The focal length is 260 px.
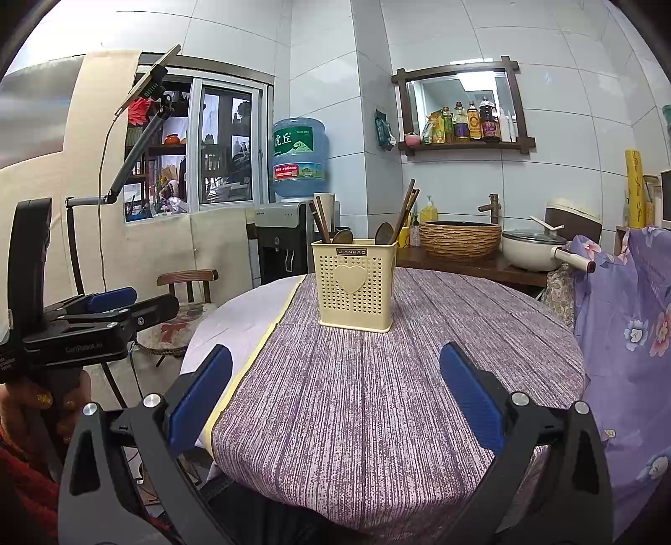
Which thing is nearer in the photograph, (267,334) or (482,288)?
(267,334)

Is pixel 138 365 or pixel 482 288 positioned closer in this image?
pixel 482 288

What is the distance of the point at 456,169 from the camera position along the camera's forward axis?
1198 millimetres

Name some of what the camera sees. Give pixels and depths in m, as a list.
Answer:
- cream pan [534, 249]: 0.680 m
- woven basin [459, 236]: 0.890 m

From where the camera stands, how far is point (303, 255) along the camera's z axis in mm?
1101

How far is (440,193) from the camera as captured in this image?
4.215ft

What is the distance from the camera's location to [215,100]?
3.307 ft

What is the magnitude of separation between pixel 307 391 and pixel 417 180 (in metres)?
1.349

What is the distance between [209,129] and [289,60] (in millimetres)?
740

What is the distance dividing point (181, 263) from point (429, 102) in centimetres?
153.1

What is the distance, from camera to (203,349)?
0.383 meters

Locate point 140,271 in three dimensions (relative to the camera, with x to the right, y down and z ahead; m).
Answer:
(-0.780, -0.001, 0.823)

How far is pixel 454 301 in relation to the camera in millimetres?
551

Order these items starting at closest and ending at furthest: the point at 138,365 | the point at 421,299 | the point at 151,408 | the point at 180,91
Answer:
1. the point at 151,408
2. the point at 421,299
3. the point at 138,365
4. the point at 180,91

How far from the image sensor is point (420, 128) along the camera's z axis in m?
1.263

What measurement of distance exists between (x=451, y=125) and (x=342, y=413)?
1.369 m

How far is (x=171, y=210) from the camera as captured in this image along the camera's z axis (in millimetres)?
1005

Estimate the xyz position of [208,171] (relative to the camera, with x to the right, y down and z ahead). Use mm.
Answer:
(-617, -488, 1086)
